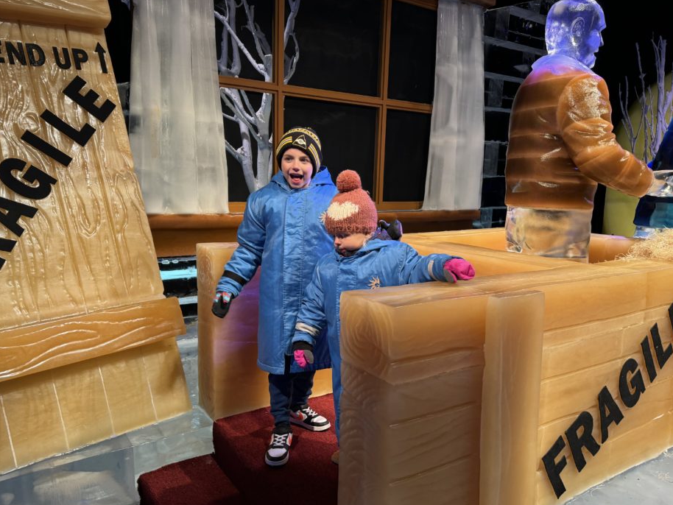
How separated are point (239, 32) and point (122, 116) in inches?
87.1

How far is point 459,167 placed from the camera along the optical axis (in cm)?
456

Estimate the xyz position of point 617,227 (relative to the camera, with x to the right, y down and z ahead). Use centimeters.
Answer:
(292, -26, 532)

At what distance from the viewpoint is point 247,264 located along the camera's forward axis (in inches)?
74.6

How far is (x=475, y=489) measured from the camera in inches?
52.3

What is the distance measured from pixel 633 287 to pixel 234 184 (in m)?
3.18

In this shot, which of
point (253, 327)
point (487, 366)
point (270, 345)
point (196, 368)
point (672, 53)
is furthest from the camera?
point (672, 53)

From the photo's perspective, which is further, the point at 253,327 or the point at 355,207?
the point at 253,327

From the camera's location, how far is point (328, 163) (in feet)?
15.0

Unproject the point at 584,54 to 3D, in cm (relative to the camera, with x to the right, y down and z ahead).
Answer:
(91, -72, 189)

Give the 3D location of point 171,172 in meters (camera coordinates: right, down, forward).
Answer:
(-1.05, -0.51, 3.28)

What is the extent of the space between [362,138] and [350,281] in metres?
3.38

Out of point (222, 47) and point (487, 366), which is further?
point (222, 47)

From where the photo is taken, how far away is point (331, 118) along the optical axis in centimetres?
447

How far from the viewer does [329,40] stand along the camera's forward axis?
4383mm

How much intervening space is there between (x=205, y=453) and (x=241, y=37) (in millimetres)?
3154

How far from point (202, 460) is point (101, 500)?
14.7 inches

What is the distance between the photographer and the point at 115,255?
6.64 ft

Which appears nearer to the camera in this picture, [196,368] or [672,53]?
[196,368]

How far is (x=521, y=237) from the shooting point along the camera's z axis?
2.02 metres

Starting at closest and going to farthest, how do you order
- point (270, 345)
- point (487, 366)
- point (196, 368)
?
point (487, 366) → point (270, 345) → point (196, 368)

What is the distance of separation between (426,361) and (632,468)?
110 cm

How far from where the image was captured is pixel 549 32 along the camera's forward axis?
1.94 meters
